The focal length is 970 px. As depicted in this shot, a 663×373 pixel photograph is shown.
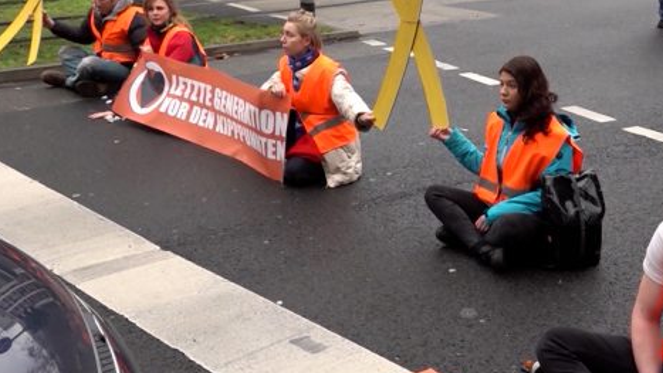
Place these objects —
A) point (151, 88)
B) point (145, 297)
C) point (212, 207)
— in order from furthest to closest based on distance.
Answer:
point (151, 88) → point (212, 207) → point (145, 297)

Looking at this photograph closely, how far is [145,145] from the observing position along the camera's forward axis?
7.52m

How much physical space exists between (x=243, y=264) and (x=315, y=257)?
389 millimetres

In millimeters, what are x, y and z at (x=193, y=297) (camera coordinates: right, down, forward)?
(-664, 537, 4773)

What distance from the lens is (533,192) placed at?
4947 mm

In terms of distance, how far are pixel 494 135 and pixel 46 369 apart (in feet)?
10.6

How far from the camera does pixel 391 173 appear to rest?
264 inches

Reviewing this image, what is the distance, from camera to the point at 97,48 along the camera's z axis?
911 centimetres

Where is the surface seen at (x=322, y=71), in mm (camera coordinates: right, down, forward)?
(-52, -737, 6284)

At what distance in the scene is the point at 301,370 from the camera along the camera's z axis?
157 inches

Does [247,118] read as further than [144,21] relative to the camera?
No

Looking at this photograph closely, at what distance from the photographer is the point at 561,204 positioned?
15.7 feet

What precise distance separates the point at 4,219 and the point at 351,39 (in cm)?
668

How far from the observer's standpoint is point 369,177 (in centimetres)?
663

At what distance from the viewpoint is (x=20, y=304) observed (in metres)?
2.48

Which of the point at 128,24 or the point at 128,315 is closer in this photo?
the point at 128,315

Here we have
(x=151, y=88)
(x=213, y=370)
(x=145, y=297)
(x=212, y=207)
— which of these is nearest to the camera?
(x=213, y=370)

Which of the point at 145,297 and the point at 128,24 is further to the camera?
the point at 128,24

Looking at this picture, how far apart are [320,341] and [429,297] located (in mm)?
698

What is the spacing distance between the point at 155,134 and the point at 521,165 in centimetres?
375

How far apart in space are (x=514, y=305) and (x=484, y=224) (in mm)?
620

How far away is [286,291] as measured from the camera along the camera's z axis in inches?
190

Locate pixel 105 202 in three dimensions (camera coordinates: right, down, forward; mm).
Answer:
(-1419, 100, 6268)
